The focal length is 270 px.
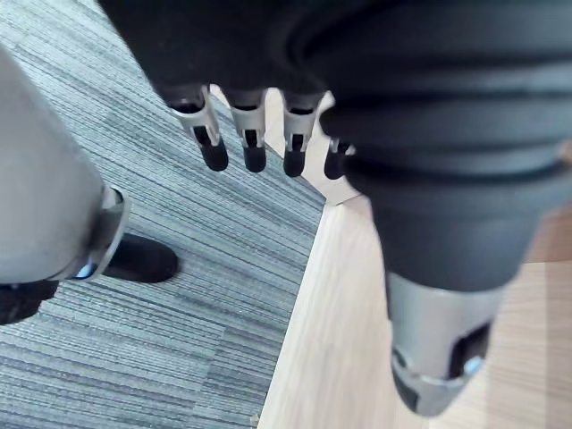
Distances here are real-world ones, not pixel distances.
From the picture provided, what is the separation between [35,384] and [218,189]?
373 millimetres

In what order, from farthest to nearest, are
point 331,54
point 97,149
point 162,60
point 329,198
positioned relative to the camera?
point 329,198
point 97,149
point 162,60
point 331,54

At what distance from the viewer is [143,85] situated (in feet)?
1.578

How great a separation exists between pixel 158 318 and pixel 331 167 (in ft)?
1.326

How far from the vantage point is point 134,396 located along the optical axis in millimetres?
391

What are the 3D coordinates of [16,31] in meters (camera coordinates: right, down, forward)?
(-0.426, -0.291, 0.402)

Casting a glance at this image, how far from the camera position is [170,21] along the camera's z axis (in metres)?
0.058

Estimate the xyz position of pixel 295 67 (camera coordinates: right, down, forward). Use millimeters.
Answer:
(0, -36, 63)

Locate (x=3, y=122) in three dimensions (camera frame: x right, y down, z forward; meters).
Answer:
(-0.104, -0.035, 0.095)

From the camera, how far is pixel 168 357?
42.0 centimetres

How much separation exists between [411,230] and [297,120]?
9.6 cm

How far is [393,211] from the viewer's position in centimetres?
5.2

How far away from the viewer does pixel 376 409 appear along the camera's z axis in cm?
49.5

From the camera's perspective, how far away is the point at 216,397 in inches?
17.39

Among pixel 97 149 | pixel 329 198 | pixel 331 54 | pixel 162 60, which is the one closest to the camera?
pixel 331 54

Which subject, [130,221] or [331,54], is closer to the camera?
[331,54]

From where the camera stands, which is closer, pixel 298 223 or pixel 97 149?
pixel 97 149

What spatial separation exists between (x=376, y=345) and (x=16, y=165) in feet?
1.851

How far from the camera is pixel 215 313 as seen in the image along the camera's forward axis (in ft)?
1.527

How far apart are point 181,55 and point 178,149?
1.518 ft

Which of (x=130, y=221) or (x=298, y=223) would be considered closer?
(x=130, y=221)

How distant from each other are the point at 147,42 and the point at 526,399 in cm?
64.3

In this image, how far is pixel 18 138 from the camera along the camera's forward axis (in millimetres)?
102
